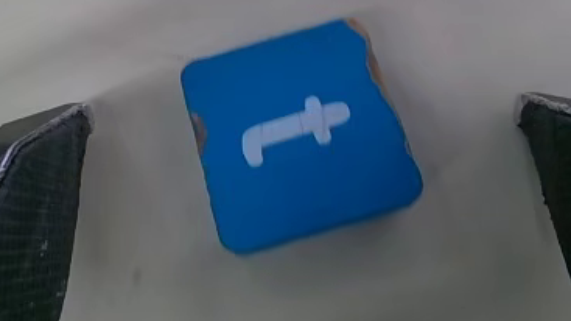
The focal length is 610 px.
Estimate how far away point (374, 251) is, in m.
0.096
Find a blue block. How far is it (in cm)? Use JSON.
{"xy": [302, 145], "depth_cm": 9.3}
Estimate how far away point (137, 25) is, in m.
0.111
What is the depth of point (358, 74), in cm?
9.7
